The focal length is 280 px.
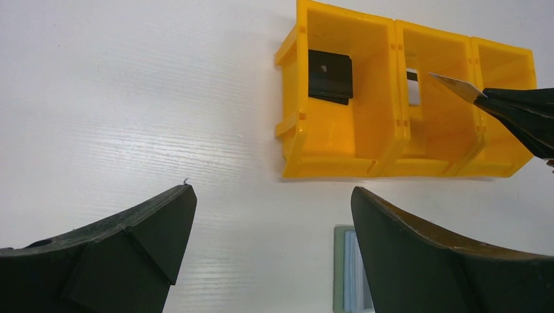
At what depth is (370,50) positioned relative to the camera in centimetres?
34.5

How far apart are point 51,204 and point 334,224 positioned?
0.29 m

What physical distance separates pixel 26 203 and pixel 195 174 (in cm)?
15.0

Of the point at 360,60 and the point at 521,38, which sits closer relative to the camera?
the point at 360,60

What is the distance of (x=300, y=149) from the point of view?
0.28 metres

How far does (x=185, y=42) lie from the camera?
31.8 cm

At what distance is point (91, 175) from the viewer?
27.3 centimetres

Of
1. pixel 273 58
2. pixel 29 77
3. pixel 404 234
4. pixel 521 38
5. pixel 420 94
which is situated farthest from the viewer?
pixel 521 38

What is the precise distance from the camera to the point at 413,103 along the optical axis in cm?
41.3

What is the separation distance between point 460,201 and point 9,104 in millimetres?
557

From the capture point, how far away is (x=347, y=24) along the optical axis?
309 mm

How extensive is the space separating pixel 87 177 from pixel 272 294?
0.742 feet

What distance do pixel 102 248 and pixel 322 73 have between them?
33.0 cm

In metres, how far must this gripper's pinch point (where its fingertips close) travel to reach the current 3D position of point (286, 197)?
0.19

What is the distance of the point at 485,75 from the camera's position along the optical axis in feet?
1.39

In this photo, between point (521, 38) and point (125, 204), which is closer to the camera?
point (125, 204)

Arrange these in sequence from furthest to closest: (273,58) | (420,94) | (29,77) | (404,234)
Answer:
(420,94)
(273,58)
(29,77)
(404,234)

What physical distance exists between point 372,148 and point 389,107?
51mm

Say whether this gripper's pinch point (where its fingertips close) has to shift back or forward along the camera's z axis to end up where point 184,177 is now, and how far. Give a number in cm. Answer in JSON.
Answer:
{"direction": "forward", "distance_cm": 15.1}

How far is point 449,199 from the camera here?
41.6 centimetres

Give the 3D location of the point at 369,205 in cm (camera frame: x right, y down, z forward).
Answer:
(3.7, 1.9, 11.7)

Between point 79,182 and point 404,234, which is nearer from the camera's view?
point 404,234

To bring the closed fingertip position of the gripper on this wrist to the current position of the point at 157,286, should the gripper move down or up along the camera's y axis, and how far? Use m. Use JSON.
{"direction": "down", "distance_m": 0.032}

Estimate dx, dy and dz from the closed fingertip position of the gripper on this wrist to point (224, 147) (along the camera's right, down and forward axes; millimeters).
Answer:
(-59, -30, 169)

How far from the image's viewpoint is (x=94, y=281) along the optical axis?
0.233 feet

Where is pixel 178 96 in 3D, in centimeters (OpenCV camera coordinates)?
(-11.2, -7.0, 30.9)

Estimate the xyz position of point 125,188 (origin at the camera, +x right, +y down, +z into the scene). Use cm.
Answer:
(-15.5, 2.8, 28.1)
